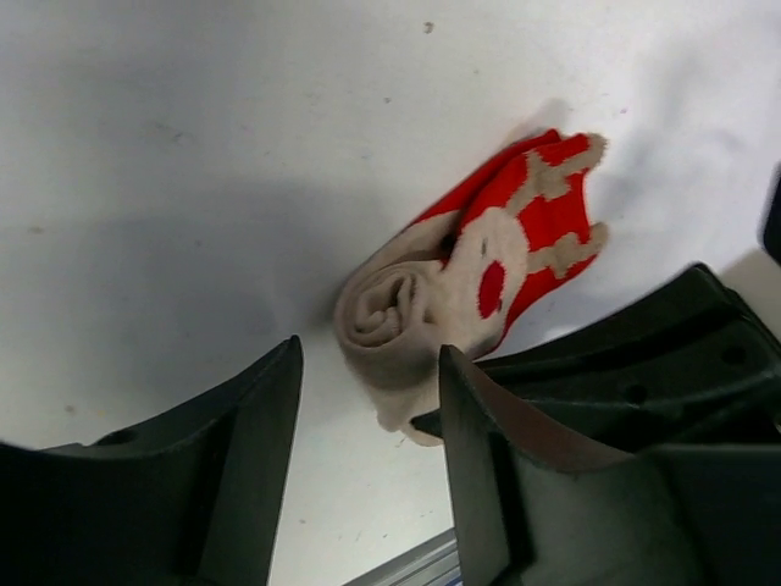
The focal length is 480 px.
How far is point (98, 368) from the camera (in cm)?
12.5
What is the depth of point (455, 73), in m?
0.147
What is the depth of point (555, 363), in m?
0.183
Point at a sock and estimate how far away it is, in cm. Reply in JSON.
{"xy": [510, 235], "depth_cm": 18.4}
